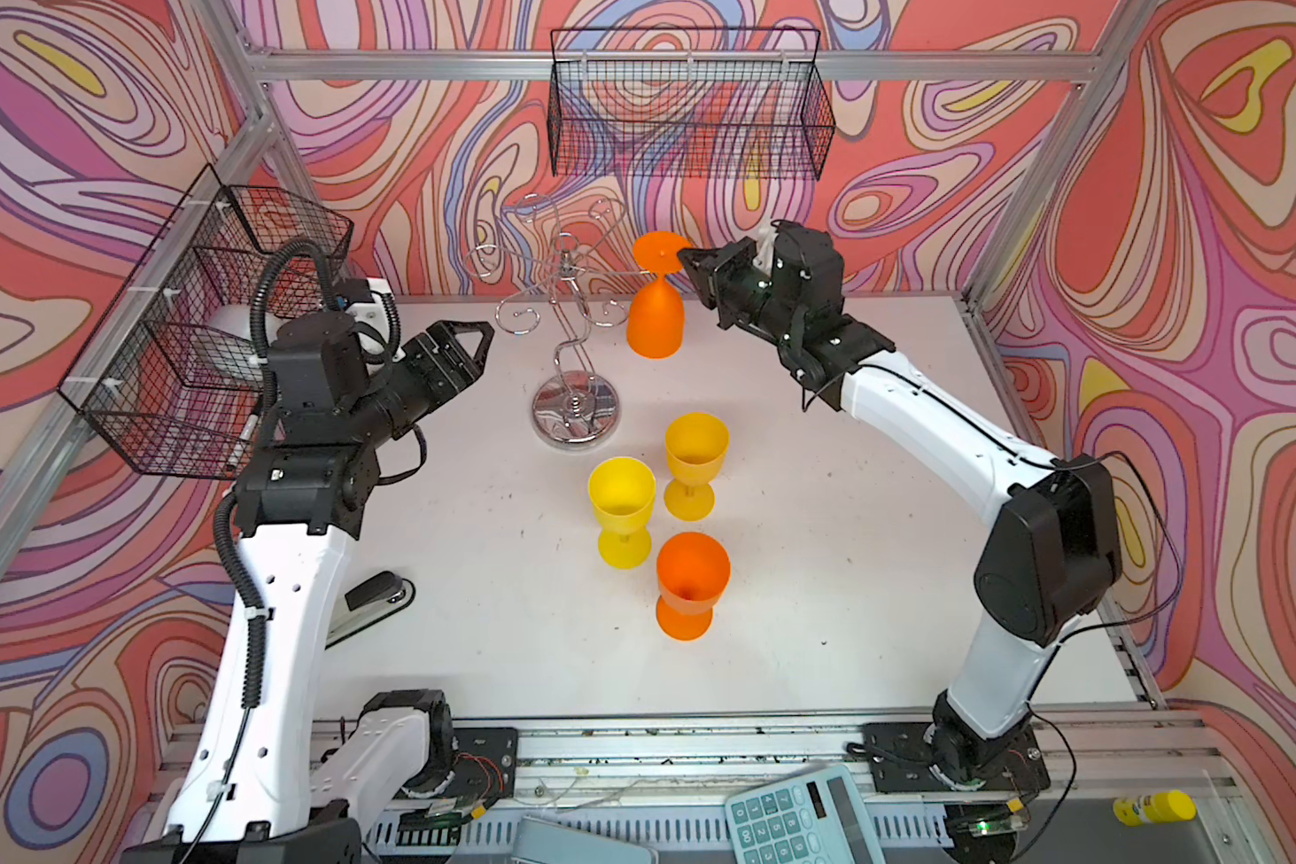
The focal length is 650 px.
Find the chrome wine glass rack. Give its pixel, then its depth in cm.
(573, 409), 105.0 cm
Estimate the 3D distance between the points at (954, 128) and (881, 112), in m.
0.123
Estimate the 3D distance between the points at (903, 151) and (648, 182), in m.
0.415
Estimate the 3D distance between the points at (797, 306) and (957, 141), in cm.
61.7
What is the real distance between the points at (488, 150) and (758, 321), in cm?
58.5
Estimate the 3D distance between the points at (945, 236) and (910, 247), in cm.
6.2
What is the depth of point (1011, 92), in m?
0.986
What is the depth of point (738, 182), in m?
1.110
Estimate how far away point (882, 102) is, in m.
1.004
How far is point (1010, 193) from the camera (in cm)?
112.1
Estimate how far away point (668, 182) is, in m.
1.107
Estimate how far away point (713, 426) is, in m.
0.858
